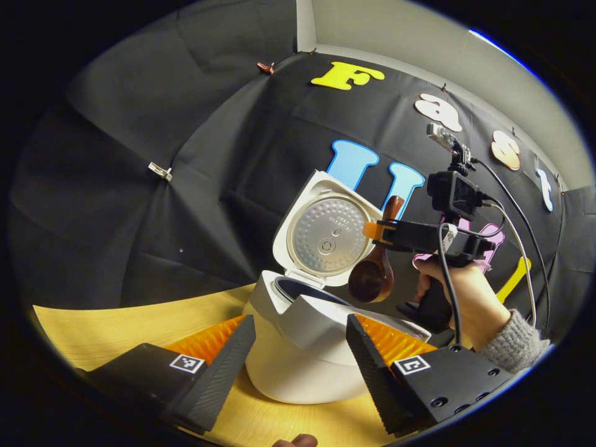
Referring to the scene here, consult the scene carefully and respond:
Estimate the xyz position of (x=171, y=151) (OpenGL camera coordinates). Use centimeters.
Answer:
(-42.3, 27.5, -52.1)

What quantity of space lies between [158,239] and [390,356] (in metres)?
0.72

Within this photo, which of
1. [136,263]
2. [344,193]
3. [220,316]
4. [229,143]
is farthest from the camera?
[229,143]

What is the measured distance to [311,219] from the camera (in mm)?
432

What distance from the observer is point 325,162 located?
643mm

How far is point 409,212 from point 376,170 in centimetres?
19.2

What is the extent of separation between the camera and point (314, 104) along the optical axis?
67.1cm

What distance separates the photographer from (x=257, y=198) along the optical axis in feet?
2.20

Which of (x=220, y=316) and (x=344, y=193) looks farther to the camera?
(x=344, y=193)

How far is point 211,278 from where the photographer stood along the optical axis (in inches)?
27.39

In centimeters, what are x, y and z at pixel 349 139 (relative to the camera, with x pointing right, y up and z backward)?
(18.1, 34.2, -63.8)

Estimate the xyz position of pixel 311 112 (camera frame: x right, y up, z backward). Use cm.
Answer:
(5.1, 50.1, -66.9)

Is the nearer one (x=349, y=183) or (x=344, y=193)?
(x=344, y=193)

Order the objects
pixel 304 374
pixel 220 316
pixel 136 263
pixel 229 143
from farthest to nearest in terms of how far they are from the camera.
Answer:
pixel 229 143, pixel 136 263, pixel 220 316, pixel 304 374

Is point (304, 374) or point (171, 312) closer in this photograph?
point (304, 374)

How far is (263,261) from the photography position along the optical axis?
0.69 m

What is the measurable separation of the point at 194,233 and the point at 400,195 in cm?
71.7

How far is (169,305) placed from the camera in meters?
0.27

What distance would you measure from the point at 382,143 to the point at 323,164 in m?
0.24

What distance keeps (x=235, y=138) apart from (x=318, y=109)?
34.8cm

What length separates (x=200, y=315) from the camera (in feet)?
0.96

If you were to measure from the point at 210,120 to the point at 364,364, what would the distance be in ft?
2.71

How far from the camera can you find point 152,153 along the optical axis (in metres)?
0.46
